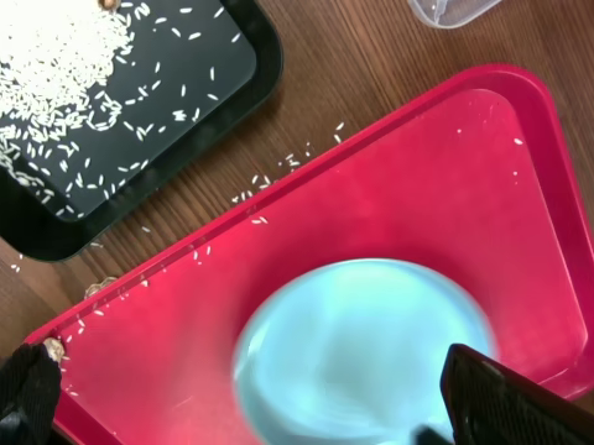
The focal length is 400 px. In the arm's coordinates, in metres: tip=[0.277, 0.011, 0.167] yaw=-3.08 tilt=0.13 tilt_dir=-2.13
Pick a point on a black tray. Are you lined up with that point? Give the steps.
Black tray: at (47, 236)
Going straight down, the gripper lands at: (228, 181)
Gap right in the image ≈ -0.112 m
Gap up in the image ≈ -0.029 m
Image right, in the arm's axes = (cos(yaw), sin(yaw)) = (cos(-3.08), sin(-3.08)) = (-0.998, -0.062)
Image up, in the arm's axes = (-sin(yaw), cos(yaw)) = (0.062, -0.998)
Move = gap right · image right + gap up · image up = -0.112 · (-0.998, -0.062) + (-0.029) · (0.062, -0.998) = (0.110, 0.036) m
New position = tip + move = (0.277, 0.011) + (0.110, 0.036) = (0.387, 0.047) m
Distance to move = √(0.110² + 0.036²) = 0.116 m
Lined up (within 0.02 m)? 0.116 ≥ 0.02, so no
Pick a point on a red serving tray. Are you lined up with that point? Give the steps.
Red serving tray: at (443, 197)
Going straight down, the gripper lands at: (228, 181)
Gap right in the image ≈ 0.148 m
Gap up in the image ≈ -0.011 m
Image right, in the arm's axes = (cos(yaw), sin(yaw)) = (cos(-3.08), sin(-3.08)) = (-0.998, -0.062)
Image up, in the arm's axes = (-sin(yaw), cos(yaw)) = (0.062, -0.998)
Move = gap right · image right + gap up · image up = 0.148 · (-0.998, -0.062) + (-0.011) · (0.062, -0.998) = (-0.148, 0.002) m
New position = tip + move = (0.277, 0.011) + (-0.148, 0.002) = (0.129, 0.013) m
Distance to move = √((-0.148)² + 0.002²) = 0.148 m
Lined up (within 0.02 m)? 0.148 ≥ 0.02, so no
